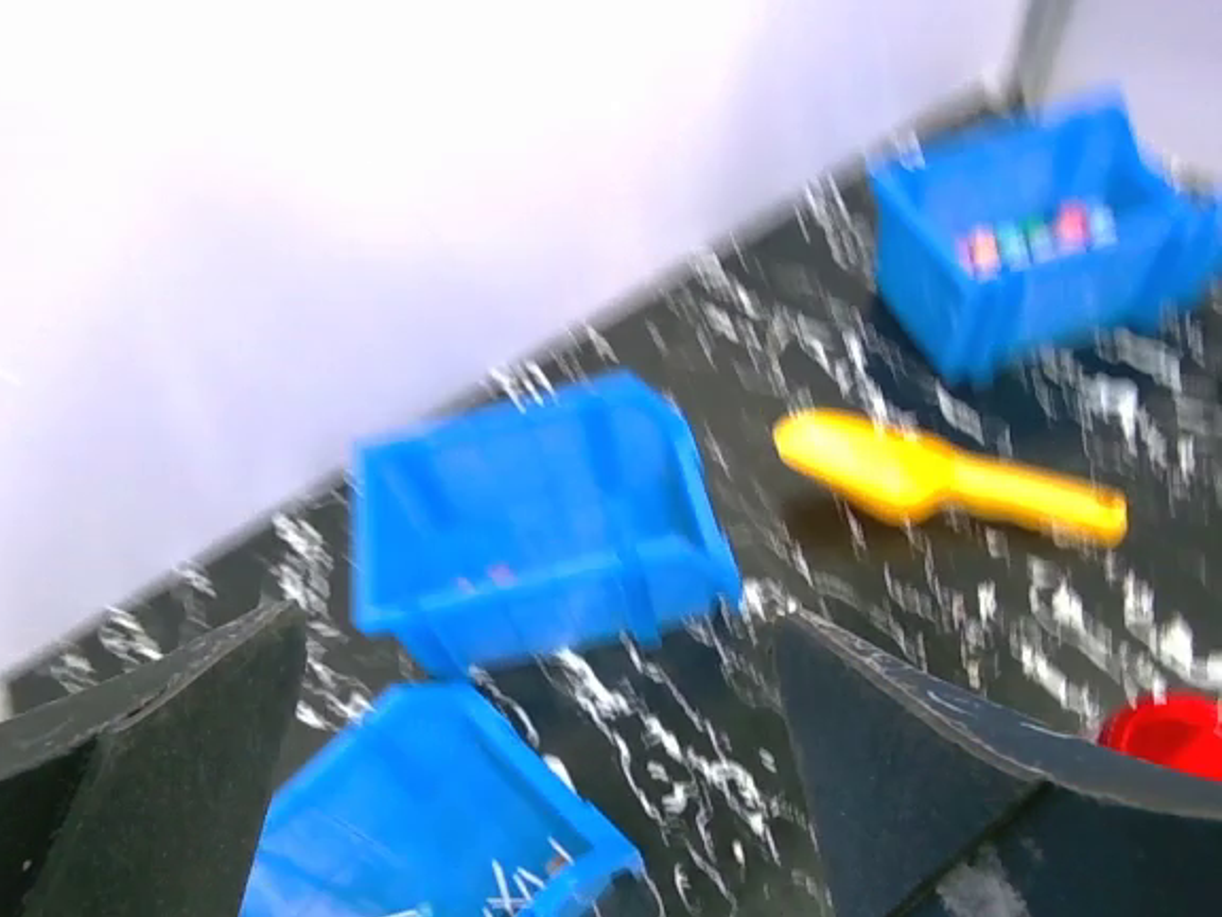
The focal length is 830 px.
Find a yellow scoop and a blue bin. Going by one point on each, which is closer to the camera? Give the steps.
Yellow scoop: at (898, 476), depth: about 57.6 cm
Blue bin: at (1013, 170), depth: about 67.7 cm
Depths: 57.6 < 67.7
Answer: yellow scoop
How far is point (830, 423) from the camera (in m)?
0.602
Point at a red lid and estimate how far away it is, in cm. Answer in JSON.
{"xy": [1172, 733], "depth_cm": 37.7}
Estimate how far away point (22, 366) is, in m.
0.535
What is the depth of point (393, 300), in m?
0.656
